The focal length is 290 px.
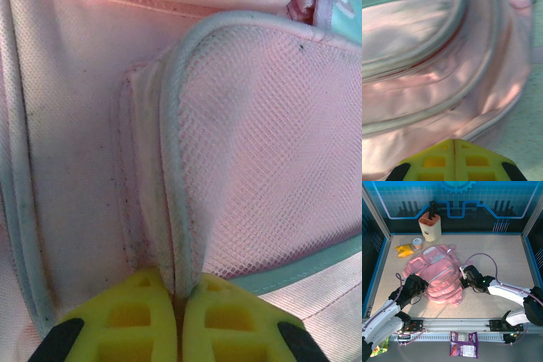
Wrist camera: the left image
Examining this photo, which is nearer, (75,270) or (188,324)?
(188,324)

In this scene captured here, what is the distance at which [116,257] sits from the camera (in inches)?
3.88

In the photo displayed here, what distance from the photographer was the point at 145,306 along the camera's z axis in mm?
70

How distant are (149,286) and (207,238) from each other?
2.1cm

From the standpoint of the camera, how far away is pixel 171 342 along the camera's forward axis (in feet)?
0.184

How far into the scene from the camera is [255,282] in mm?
99

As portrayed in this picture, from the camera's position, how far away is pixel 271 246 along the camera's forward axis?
103 mm

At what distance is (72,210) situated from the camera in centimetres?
9.7

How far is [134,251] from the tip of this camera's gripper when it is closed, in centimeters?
1.9

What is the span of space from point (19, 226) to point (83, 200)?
2.0 cm

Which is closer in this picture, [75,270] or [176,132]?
[176,132]

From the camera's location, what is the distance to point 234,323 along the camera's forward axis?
0.232 feet

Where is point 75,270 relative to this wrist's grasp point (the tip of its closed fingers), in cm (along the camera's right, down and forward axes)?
(-3.5, -0.4, 0.3)

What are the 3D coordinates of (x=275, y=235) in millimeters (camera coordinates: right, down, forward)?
(33, 19, 104)

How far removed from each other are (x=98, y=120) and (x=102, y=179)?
0.020 meters

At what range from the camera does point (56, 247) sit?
0.095 metres

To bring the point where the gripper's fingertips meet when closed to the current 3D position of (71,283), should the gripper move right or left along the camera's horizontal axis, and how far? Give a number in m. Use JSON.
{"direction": "left", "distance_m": 0.036}

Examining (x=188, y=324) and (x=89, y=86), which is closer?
(x=188, y=324)

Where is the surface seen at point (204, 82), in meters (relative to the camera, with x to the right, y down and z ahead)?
(0.006, -0.027, 0.079)

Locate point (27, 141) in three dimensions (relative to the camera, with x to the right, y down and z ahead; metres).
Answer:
(-0.047, -0.012, 0.088)

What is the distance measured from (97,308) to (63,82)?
0.069 m

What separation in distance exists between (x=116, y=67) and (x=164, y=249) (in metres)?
0.065

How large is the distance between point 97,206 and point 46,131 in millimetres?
29

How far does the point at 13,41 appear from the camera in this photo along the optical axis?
84 mm
